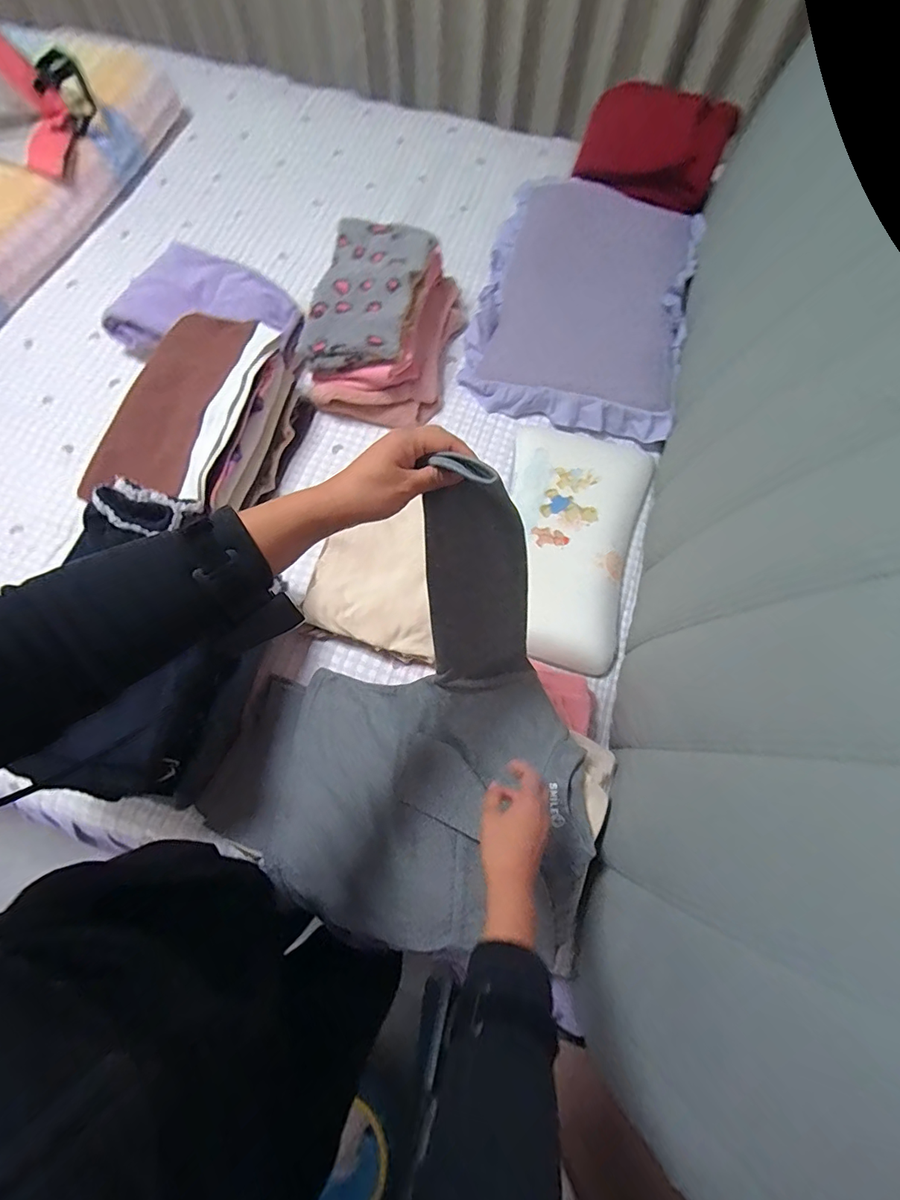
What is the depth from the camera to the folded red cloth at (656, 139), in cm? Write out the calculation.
Edge pixels: (589, 119), (719, 163)
True span across the line of sight ~ 35.6 cm
Apparent span = sqrt((719 - 589)**2 + (163 - 119)**2) = 137 px
Focal length ~ 470 px
Distance = focal length * true span / apparent span = 470 * 35.6 / 137 = 122.1 cm
